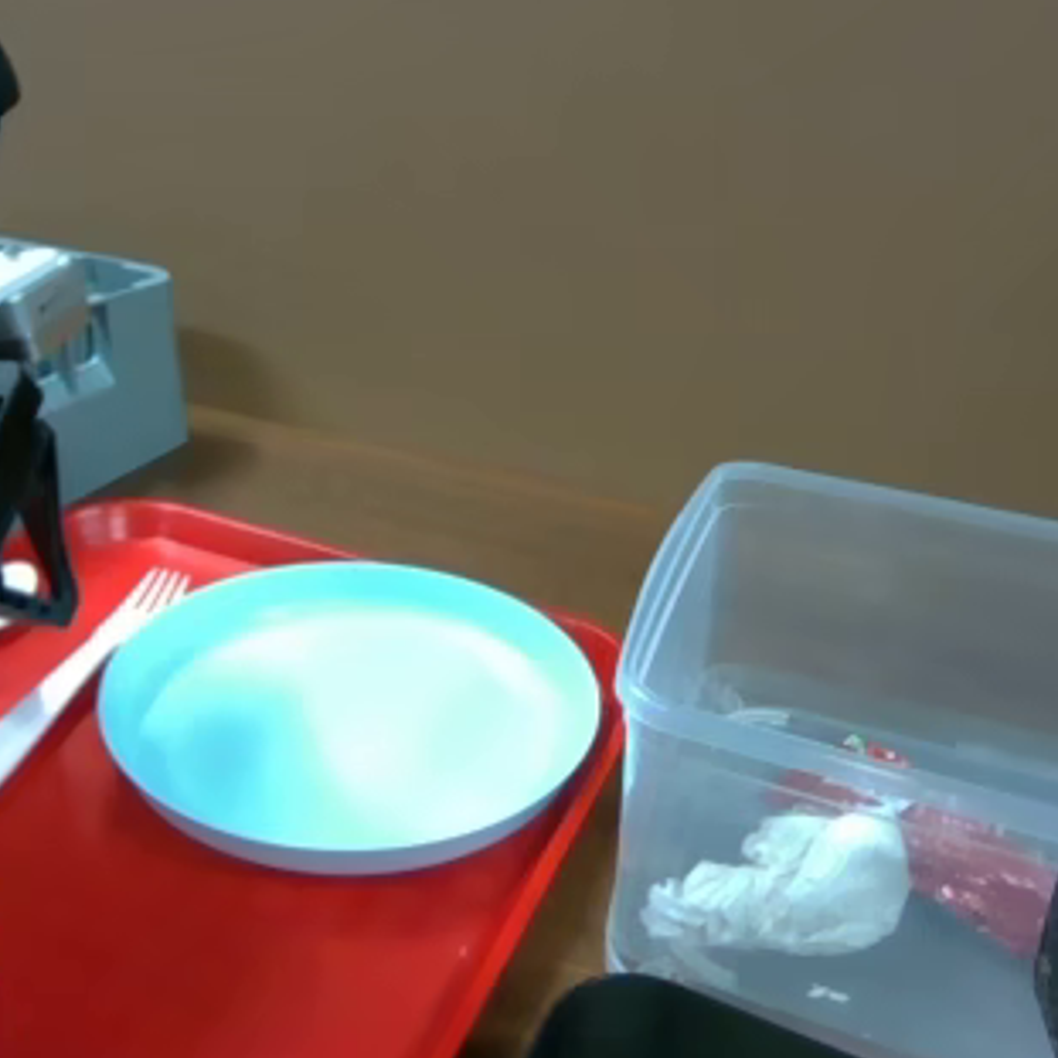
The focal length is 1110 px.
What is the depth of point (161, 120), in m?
0.651
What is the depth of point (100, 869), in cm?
34.1
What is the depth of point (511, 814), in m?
0.358
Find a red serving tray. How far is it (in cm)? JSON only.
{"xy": [216, 988], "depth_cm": 30.5}
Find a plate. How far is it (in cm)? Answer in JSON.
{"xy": [352, 702], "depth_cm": 42.9}
